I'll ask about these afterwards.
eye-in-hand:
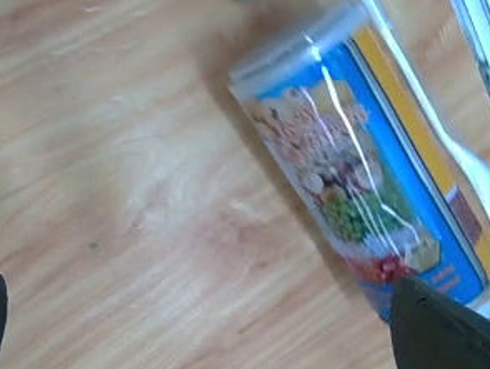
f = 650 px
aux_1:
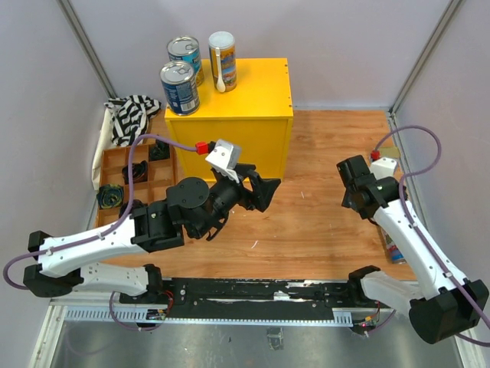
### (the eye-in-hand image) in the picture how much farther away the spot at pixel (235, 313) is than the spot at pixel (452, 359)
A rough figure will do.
215 mm.

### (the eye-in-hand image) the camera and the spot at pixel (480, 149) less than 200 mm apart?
No.

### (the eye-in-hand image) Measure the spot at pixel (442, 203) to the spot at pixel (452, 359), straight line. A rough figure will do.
181 mm.

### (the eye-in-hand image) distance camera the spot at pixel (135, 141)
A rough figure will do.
301 mm.

